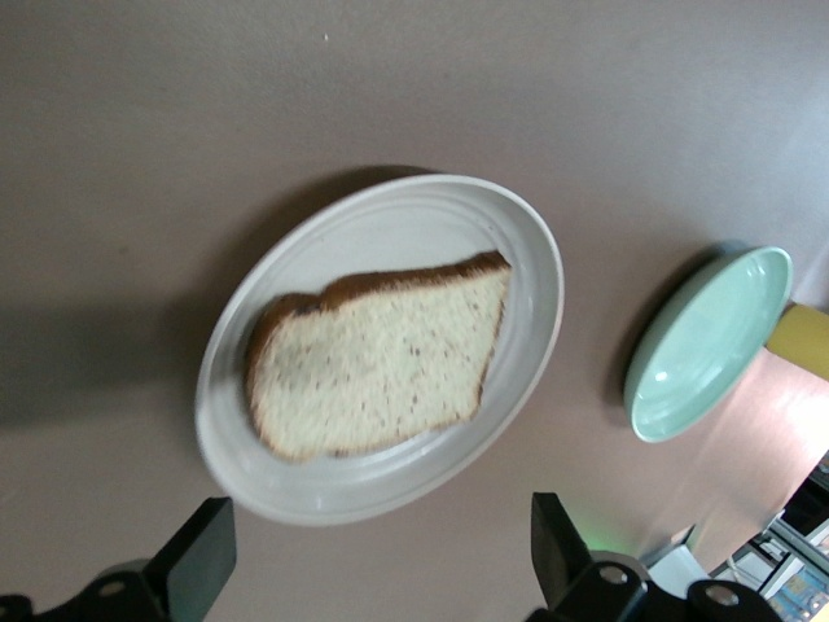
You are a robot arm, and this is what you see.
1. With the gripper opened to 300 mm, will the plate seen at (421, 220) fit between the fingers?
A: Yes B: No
A: Yes
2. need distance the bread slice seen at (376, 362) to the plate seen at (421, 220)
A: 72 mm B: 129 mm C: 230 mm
A: 72 mm
